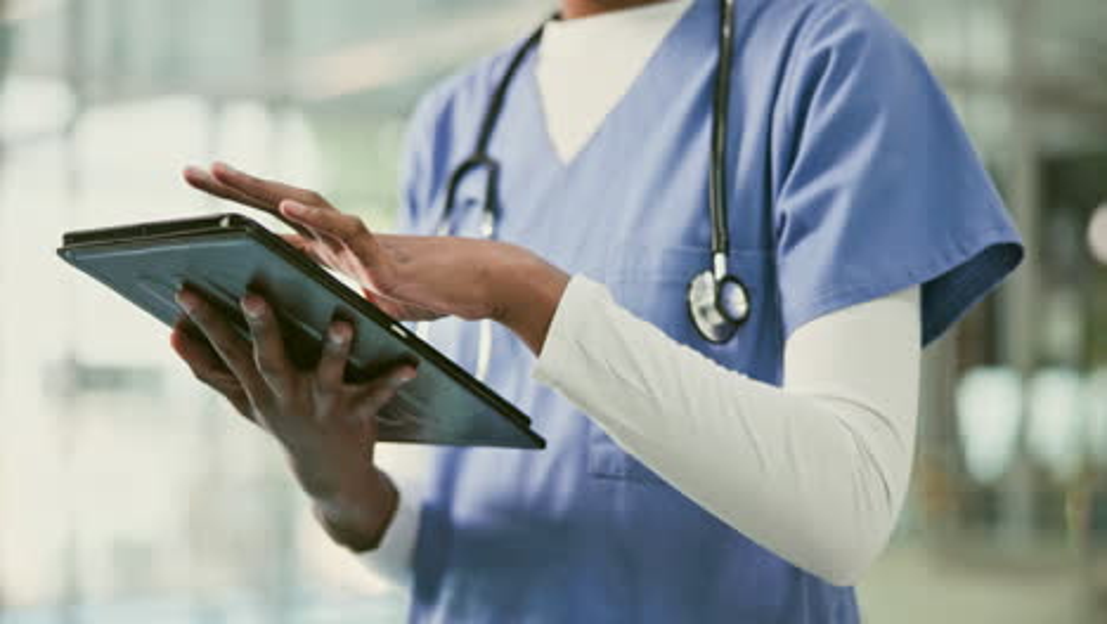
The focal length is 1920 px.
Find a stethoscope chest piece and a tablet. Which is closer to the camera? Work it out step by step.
Stethoscope chest piece: at (717, 306), depth ≈ 110.8 cm
Tablet: at (299, 315), depth ≈ 97.2 cm
Compare the depths: 97.2 < 110.8
Closer: tablet
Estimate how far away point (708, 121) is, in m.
1.16
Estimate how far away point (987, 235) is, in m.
1.09
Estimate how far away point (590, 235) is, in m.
1.18
